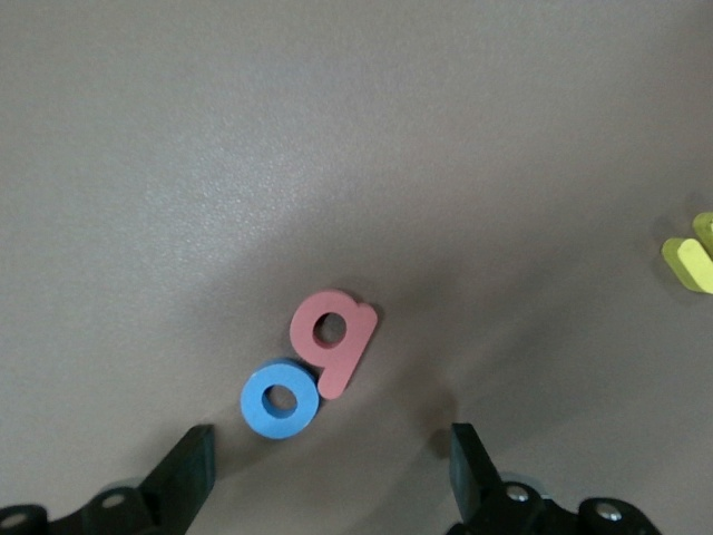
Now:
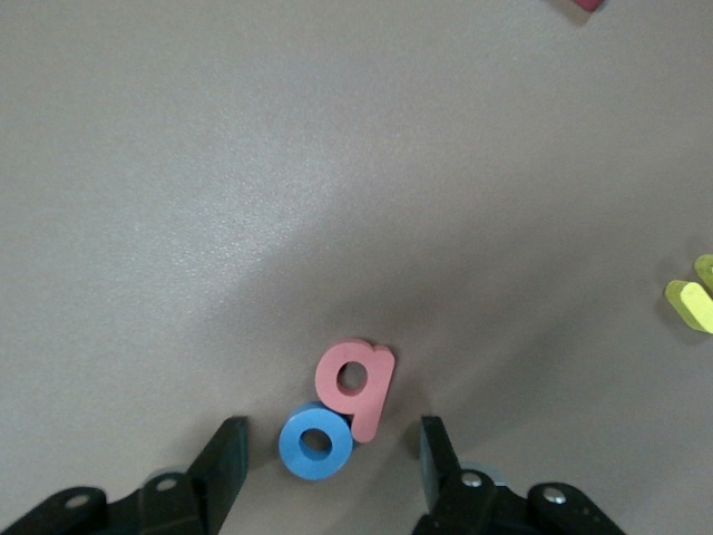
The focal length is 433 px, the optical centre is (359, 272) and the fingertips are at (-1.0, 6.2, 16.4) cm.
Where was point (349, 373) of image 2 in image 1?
[327, 325]
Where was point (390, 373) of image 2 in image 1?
[371, 331]
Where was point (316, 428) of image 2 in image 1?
[280, 384]
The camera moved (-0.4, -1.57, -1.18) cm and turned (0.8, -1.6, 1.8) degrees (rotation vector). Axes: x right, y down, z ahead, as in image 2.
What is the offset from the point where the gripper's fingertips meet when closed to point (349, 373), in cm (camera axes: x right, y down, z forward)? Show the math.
Same point in image 1: (327, 325)
Lens distortion: small
Without the rotation = (327, 325) rotated by (-0.8, 1.6, -1.8) degrees = (341, 332)
Shift in y = 332 - 373 = -41 px
Pixels from centre = 332 - 272 = 60 px
Depth = (focal length * move down - pixels from centre * move ahead) / shift = (433 * (-1.57) - 60 * (-1.18)) / (-41) = (-679.81 - (-70.8)) / (-41) = -609.01 / (-41) = 14.9 cm
Right of the camera = (x - centre x) * depth / focal length = (349 - 359) * 14.9 / 433 = -0.3 cm
Down from the camera = (y - centre y) * depth / focal length = (373 - 272) * 14.9 / 433 = 3.5 cm
From the fingertips = (right, down, depth) - fingertips = (-0.3, 3.5, 14.9) - (-1.0, 6.2, 16.4) = (0.7, -2.7, -1.5) cm
If I closed now, would that point be between the fingertips? no
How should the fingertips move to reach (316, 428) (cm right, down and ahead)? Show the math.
Same point in image 1: (280, 384)
Lens distortion: small
Without the rotation = (280, 384) rotated by (-0.8, 1.6, -1.8) degrees = (296, 392)
Shift in y = 392 - 428 = -36 px
Pixels from centre = 392 - 272 = 120 px
Depth = (focal length * move down - pixels from centre * move ahead) / shift = (433 * (-1.57) - 120 * (-1.18)) / (-36) = (-679.81 - (-141.6)) / (-36) = -538.21 / (-36) = 15.0 cm
Right of the camera = (x - centre x) * depth / focal length = (316 - 359) * 15.0 / 433 = -1.5 cm
Down from the camera = (y - centre y) * depth / focal length = (428 - 272) * 15.0 / 433 = 5.4 cm
From the fingertips = (right, down, depth) - fingertips = (-1.5, 5.4, 15.0) - (-1.0, 6.2, 16.4) = (-0.5, -0.8, -1.4) cm
If I closed now, would that point be between the fingertips? yes
